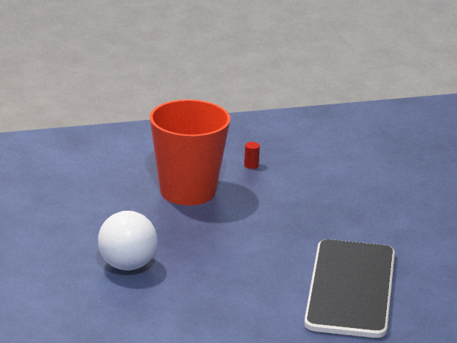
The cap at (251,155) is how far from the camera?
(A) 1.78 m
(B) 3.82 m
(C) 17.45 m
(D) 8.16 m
A

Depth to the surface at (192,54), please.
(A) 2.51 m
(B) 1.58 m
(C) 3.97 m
C

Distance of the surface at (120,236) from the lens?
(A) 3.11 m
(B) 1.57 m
B

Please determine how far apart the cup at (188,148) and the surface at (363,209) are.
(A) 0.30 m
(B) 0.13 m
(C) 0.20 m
C

